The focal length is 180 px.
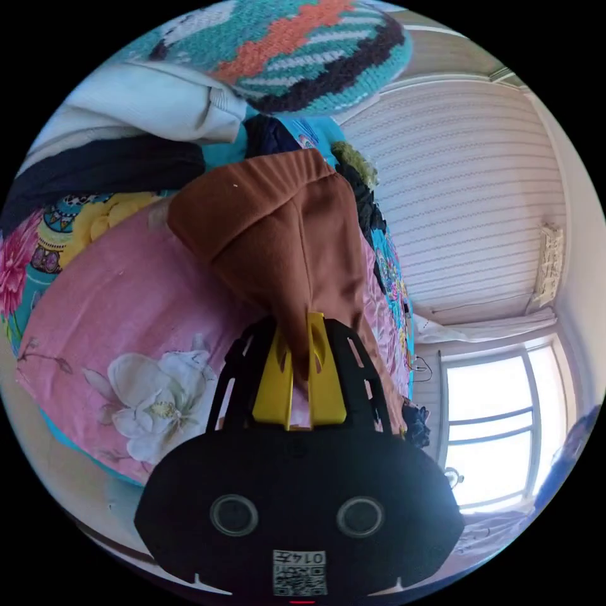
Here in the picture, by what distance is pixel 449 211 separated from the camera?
3.961 ft

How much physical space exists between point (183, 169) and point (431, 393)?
248.5cm

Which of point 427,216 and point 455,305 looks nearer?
point 427,216

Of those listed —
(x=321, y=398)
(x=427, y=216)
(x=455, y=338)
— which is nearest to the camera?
(x=321, y=398)

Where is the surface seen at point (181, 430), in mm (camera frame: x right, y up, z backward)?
(-108, -106, -111)

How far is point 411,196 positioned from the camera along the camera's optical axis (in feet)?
4.245

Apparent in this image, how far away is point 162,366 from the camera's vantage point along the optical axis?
113 mm

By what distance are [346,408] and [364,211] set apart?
0.874 m

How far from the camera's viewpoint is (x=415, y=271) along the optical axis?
178.1cm

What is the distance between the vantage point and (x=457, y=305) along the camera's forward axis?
1762 millimetres

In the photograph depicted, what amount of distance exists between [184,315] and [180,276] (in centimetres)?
3.6

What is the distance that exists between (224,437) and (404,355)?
4.632 ft

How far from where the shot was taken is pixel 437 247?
148.7 cm

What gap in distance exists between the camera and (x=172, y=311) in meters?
0.127

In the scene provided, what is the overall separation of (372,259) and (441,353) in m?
2.069

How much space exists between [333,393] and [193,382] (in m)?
0.130

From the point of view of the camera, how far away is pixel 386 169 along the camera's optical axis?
4.010 ft

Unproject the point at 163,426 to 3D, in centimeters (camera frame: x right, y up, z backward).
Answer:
(-11.8, -9.8, -10.0)

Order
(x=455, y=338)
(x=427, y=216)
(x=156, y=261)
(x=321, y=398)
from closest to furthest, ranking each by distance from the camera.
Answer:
1. (x=321, y=398)
2. (x=156, y=261)
3. (x=427, y=216)
4. (x=455, y=338)

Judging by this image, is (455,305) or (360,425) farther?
(455,305)

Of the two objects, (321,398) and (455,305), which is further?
(455,305)

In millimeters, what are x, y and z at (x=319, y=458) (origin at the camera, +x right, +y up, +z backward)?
(4, -45, -43)

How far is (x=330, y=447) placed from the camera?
0.150 ft
